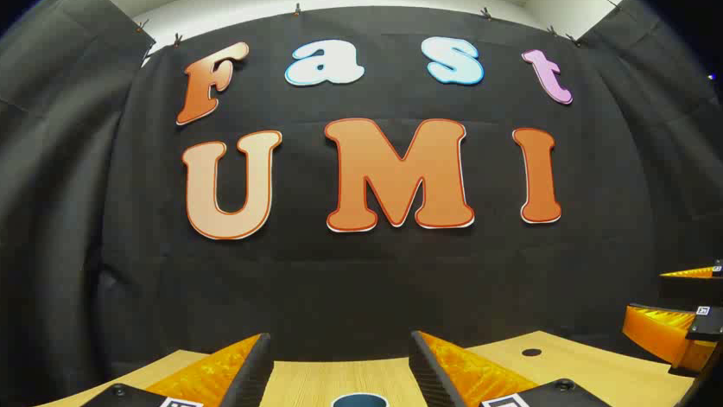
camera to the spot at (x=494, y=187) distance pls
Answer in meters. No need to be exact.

0.68 meters.

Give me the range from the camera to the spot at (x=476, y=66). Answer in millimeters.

749 millimeters.

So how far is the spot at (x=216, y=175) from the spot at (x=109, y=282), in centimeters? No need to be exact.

56 centimeters.

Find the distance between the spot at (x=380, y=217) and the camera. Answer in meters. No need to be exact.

0.66 meters.

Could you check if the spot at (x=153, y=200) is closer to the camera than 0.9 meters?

Yes.

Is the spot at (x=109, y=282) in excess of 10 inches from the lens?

Yes.

